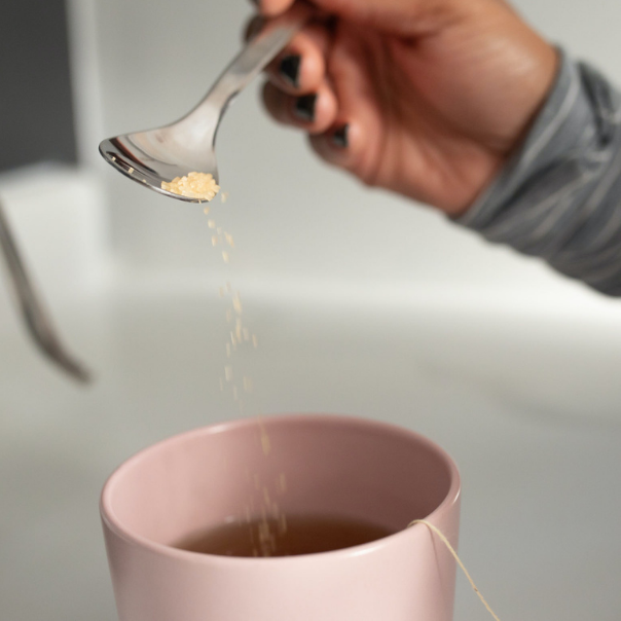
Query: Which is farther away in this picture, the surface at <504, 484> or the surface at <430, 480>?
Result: the surface at <504, 484>
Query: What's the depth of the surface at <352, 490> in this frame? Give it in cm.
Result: 38.9cm
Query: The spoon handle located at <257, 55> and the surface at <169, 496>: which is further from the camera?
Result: the spoon handle located at <257, 55>
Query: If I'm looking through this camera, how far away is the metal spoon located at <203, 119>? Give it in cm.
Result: 42.5cm
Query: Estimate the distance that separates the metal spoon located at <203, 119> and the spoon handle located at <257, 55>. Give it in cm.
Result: 4.8cm
